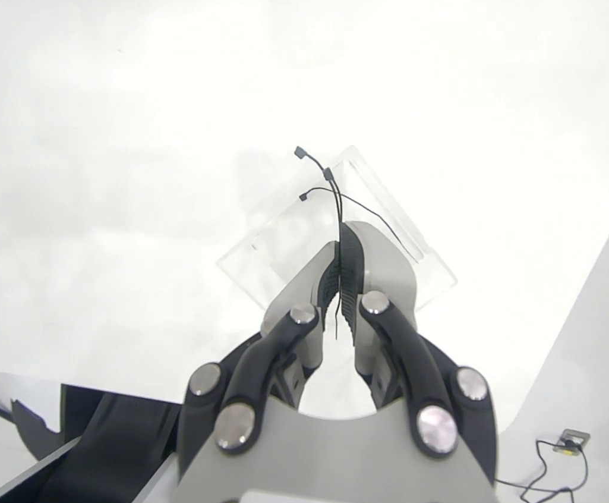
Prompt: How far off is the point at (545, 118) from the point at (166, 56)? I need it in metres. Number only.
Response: 0.229

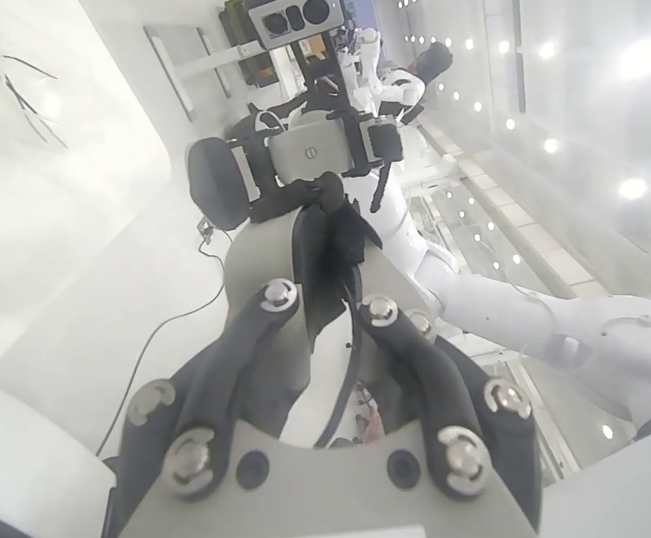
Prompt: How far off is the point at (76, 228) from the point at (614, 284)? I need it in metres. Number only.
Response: 5.912

